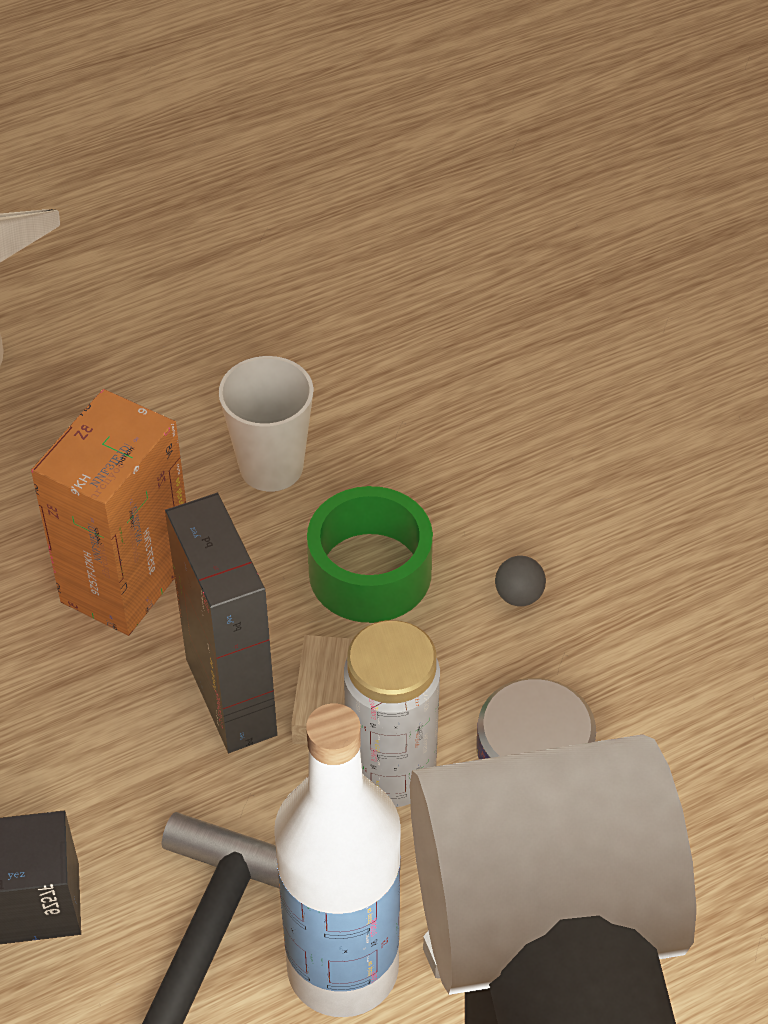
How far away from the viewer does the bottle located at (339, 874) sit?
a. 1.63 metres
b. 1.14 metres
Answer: b.
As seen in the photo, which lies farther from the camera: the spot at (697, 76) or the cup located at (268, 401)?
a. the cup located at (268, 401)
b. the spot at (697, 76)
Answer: b.
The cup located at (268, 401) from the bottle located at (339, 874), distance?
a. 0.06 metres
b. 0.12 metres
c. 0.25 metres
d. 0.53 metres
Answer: d.
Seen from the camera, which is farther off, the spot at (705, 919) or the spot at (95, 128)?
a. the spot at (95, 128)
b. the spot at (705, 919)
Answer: a.
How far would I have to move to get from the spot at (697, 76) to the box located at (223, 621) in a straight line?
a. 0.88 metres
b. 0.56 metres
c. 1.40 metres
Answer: a.
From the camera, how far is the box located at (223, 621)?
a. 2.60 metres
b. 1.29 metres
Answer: b.
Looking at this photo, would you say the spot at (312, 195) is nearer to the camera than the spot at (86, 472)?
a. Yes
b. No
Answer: b.
